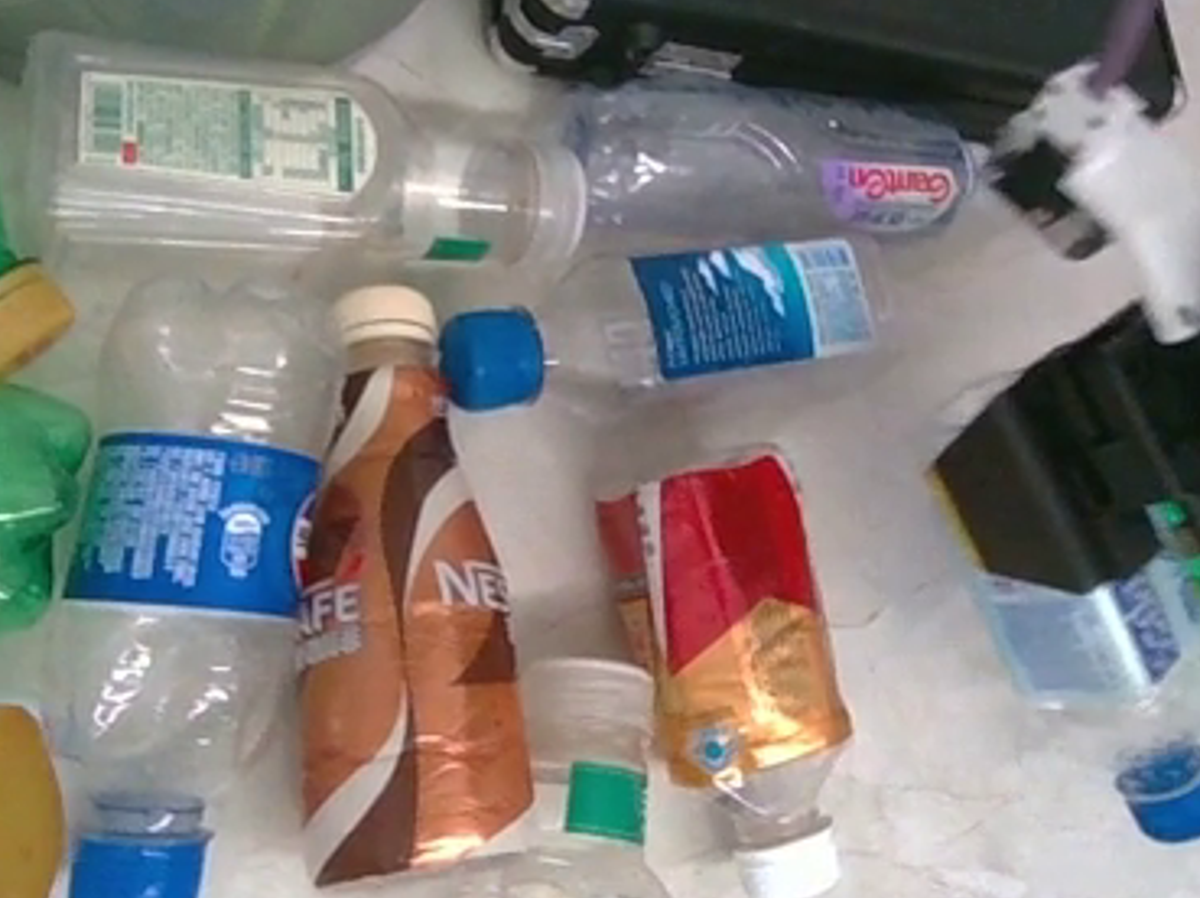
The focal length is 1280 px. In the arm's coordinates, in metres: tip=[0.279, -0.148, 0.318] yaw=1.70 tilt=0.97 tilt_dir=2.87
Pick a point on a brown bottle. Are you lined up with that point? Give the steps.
Brown bottle: pixel (414, 723)
Where the gripper would land, going straight down: (141, 824)
Error right in the image ≈ 0.056 m
Error up in the image ≈ 0.023 m
Image right, in the arm's axes = (cos(yaw), sin(yaw)) = (cos(1.70), sin(1.70)) = (-0.129, 0.992)
Image up, in the arm's axes = (-sin(yaw), cos(yaw)) = (-0.992, -0.129)
Move = error right × image right + error up × image up = 0.056 × (-0.129, 0.992) + 0.023 × (-0.992, -0.129) = (-0.030, 0.053) m
Goal = tip + move = (0.279, -0.148) + (-0.030, 0.053) = (0.249, -0.095) m
Length of the move = √((-0.030)² + 0.053²) = 0.061 m
Lined up (within 0.02 m)? 0.061 ≥ 0.02, so no
